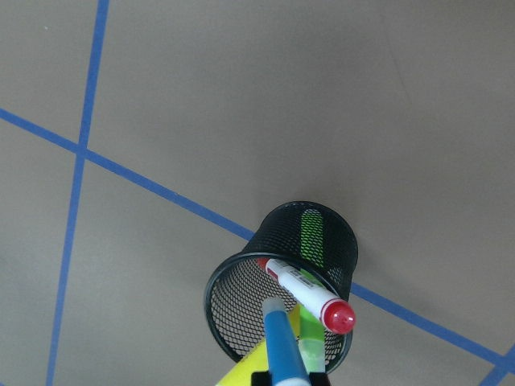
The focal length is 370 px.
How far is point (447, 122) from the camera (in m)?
0.242
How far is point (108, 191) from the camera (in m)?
0.350
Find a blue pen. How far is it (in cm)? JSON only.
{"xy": [286, 367], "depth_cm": 13.9}
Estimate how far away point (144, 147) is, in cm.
32.2
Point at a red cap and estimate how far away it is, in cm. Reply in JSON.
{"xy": [339, 317], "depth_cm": 16.9}
